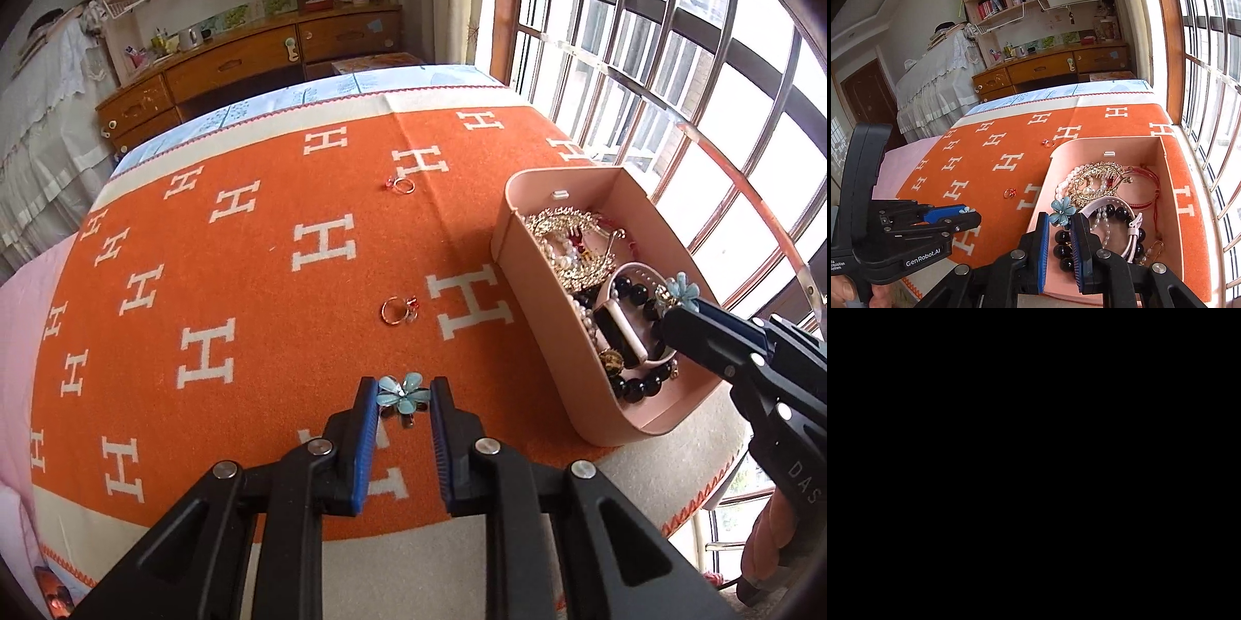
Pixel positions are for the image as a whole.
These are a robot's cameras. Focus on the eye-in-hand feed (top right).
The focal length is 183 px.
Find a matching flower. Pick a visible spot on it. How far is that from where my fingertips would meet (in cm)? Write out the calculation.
Where the fingertips would meet: pixel (1059, 225), depth ≈ 12.9 cm
Matching flower: pixel (1061, 210), depth ≈ 12.3 cm
Forward = object depth − fingertip depth = 12.3 − 12.9 = -0.6 cm
Right of the fingertips ≈ 0.1 cm
Down from the fingertips ≈ -1.3 cm
Straight-line distance = √(forward² + right² + down²) = √((-0.6)² + 0.1² + (-1.3)²) = 1.4 cm
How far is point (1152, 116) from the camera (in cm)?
30.9
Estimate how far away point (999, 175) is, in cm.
29.4
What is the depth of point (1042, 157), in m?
0.299
